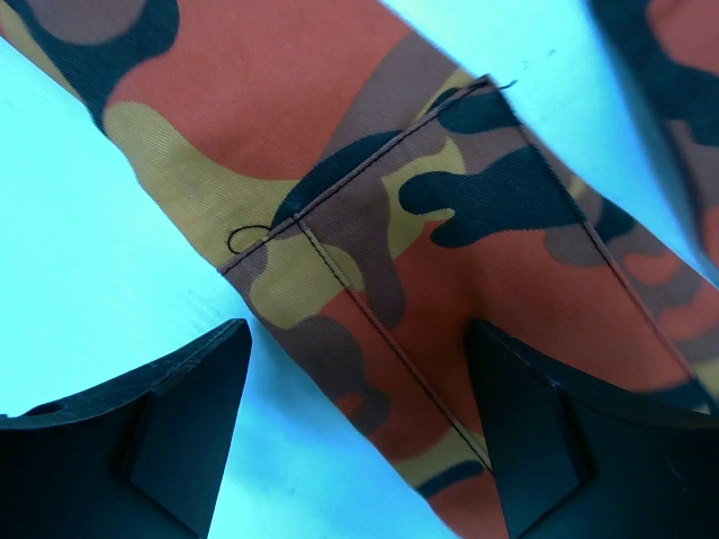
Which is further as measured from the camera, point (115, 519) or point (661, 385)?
point (661, 385)

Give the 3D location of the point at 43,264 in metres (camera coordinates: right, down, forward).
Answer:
(-0.119, -0.002, 0.163)

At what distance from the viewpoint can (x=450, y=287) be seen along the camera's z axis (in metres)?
0.130

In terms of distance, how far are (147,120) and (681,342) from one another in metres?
0.164

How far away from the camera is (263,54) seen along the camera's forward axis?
11.8 centimetres

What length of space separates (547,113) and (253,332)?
126 millimetres

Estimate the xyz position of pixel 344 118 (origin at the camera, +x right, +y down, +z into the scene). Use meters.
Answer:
(-0.004, -0.041, 0.121)

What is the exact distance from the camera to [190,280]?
0.531 feet

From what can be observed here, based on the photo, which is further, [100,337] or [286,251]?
[100,337]

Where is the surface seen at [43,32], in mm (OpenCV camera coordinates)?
(-87, -65, 120)

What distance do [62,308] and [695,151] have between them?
0.741 feet

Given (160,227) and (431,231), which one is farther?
(160,227)

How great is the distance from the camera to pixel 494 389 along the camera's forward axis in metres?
0.117

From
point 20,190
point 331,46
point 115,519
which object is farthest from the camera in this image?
point 20,190

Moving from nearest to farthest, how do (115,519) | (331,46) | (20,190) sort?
(115,519), (331,46), (20,190)

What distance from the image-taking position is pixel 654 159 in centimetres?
14.3

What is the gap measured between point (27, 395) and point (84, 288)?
55 millimetres

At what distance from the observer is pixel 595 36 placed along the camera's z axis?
138 millimetres

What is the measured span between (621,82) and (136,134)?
0.147 meters

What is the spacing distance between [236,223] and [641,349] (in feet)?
0.405

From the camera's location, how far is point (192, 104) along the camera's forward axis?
0.385ft

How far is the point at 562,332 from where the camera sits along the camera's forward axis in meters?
0.130

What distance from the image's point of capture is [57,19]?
4.65 inches
